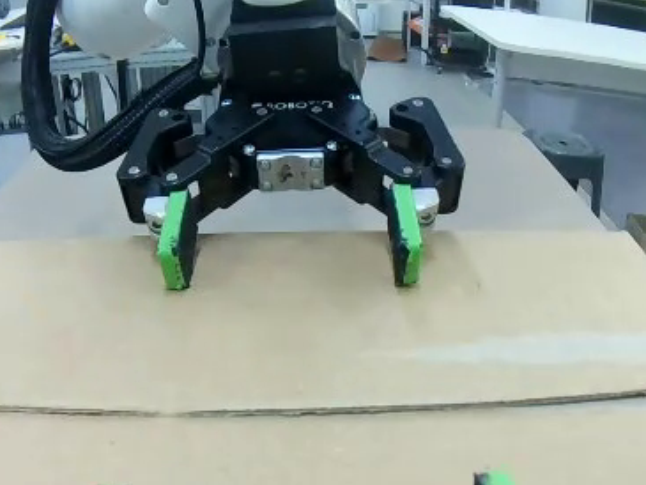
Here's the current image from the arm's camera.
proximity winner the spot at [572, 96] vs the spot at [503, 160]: the spot at [503, 160]
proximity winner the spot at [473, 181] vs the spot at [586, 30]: the spot at [473, 181]
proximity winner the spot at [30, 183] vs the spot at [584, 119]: the spot at [30, 183]
